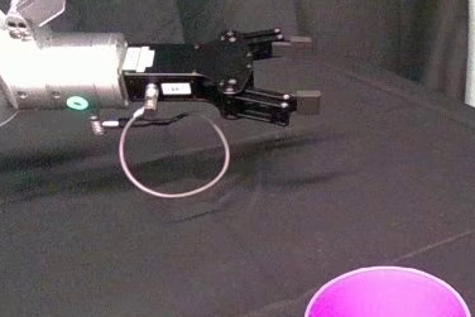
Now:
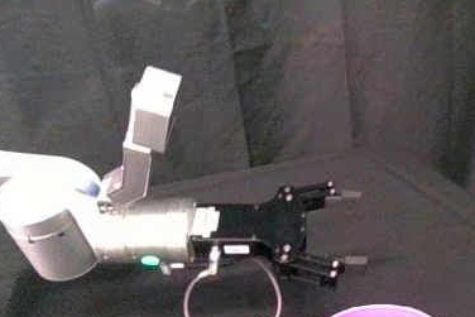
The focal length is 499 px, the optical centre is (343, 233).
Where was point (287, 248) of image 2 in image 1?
[232, 81]
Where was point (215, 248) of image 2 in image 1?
[151, 85]
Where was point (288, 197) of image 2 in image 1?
[232, 39]
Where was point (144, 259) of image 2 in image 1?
[70, 100]
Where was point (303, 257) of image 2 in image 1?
[251, 91]
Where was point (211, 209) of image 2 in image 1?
[145, 48]
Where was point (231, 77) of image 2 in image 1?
out of view
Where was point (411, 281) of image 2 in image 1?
[367, 150]
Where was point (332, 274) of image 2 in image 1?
[284, 106]
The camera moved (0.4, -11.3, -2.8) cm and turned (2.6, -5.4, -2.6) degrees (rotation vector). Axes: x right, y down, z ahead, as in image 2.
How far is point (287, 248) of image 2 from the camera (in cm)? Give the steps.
Same point in image 1: (232, 81)
Lens distortion: small
Corrected for the turn = (232, 81) rotated by (-2.6, 5.4, 2.6) degrees = (288, 104)
Disparity in y = 104 - 248 = -144 px
Pixels from centre = 104 - 233 = -129 px
Depth = (focal length × move down - pixels from centre × move ahead) / disparity = (499 × (-11.3) - (-129) × (-2.8)) / (-144) = (-5638.7 - 361.2) / (-144) = -5999.9 / (-144) = 41.7 cm
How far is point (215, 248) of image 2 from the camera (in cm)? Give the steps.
Same point in image 1: (151, 85)
Lens distortion: small
Corrected for the turn = (151, 85) rotated by (-2.6, 5.4, 2.6) degrees = (211, 106)
Disparity in y = 106 - 248 = -142 px
Pixels from centre = 106 - 233 = -127 px
Depth = (focal length × move down - pixels from centre × move ahead) / disparity = (499 × (-11.3) - (-127) × (-2.8)) / (-142) = (-5638.7 - 355.6) / (-142) = -5994.3 / (-142) = 42.2 cm
